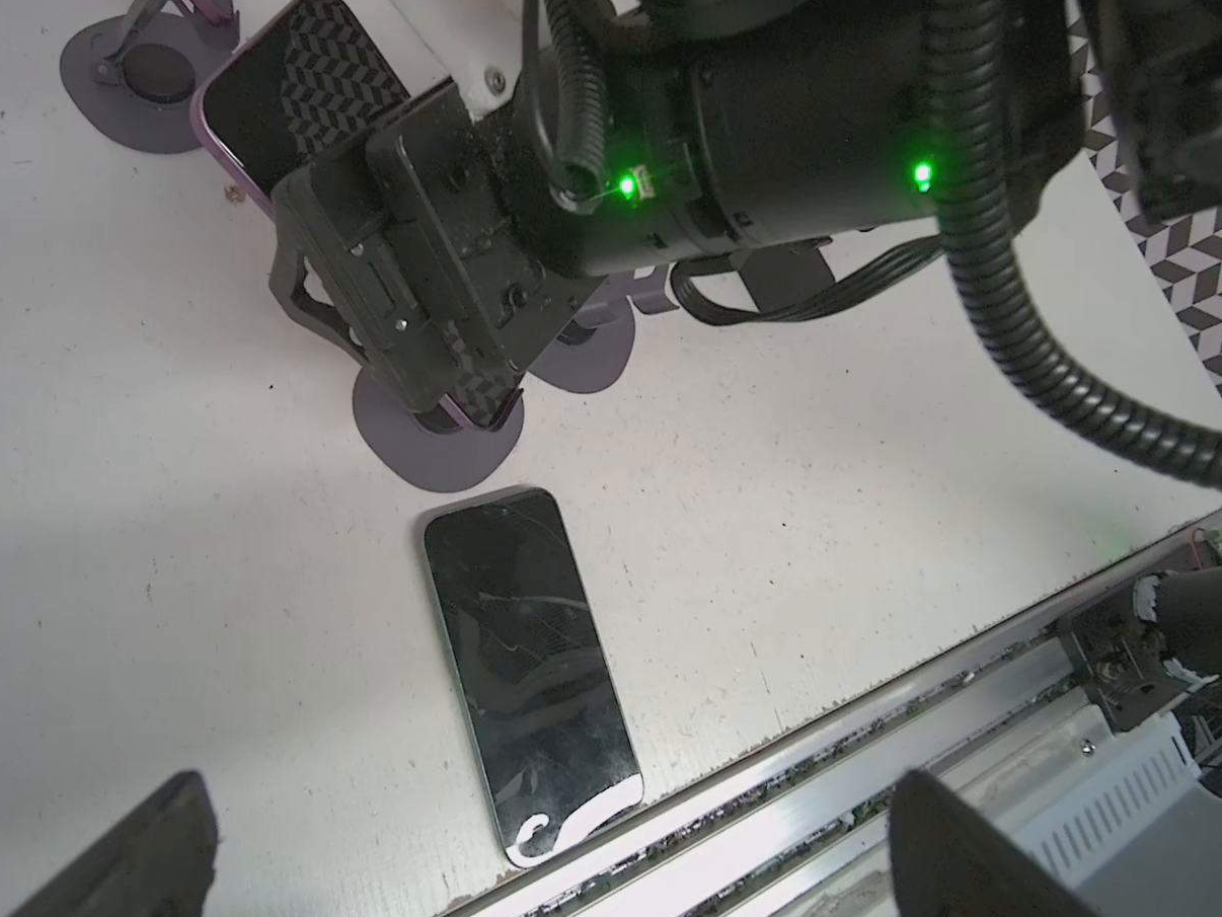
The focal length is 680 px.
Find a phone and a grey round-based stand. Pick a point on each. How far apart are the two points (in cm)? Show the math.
Phone: at (548, 721), depth ≈ 31.2 cm
Grey round-based stand: at (434, 459), depth ≈ 33.7 cm
Gap in the image plane ≈ 12.3 cm
Depth gap = 33.7 − 31.2 = 2.5 cm
Straight-line distance = √(gap in the image plane² + depth gap²) = √(12.3² + 2.5²) = 12.6 cm
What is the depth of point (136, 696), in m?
0.27
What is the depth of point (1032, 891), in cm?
6.6
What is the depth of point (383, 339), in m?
0.18
